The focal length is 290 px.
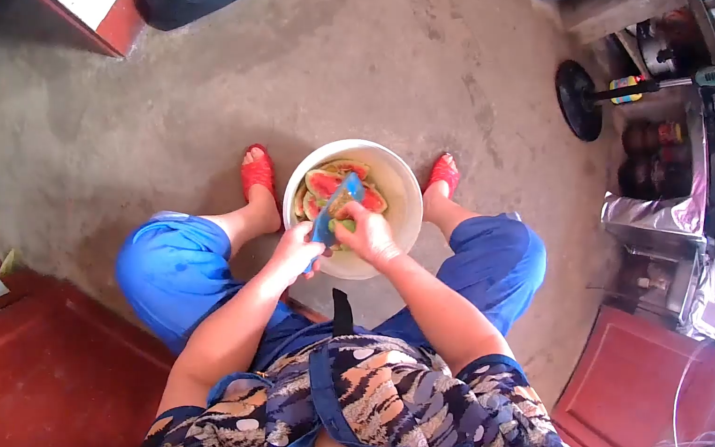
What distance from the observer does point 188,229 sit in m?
0.401

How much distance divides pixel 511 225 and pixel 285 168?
0.566m

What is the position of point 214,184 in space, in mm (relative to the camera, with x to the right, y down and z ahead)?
(-391, -104, 719)

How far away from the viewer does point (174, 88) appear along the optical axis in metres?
0.659

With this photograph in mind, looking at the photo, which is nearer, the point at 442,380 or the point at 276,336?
the point at 442,380

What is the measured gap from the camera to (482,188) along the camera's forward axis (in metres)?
0.900

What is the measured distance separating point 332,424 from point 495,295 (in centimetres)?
31.6

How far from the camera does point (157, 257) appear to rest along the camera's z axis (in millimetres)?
325

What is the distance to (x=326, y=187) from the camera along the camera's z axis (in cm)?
67.0

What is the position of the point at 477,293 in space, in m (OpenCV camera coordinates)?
(0.192, 0.113, 0.426)

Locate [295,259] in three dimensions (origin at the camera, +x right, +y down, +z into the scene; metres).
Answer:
(-0.095, 0.056, 0.430)

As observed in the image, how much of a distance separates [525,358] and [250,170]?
4.903 ft

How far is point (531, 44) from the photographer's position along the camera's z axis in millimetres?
890

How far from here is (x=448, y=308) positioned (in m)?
0.380

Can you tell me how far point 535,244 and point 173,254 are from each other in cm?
55.3

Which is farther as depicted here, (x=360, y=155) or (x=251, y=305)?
(x=360, y=155)

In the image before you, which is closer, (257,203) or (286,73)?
(257,203)

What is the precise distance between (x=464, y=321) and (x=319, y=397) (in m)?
0.220

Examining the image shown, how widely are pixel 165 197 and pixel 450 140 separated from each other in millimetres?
880

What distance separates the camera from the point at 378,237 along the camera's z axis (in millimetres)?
444

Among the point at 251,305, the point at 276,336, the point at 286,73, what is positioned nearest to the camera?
the point at 251,305

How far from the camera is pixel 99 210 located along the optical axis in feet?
2.156

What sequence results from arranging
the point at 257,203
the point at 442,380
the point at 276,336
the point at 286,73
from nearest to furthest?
the point at 442,380
the point at 276,336
the point at 257,203
the point at 286,73
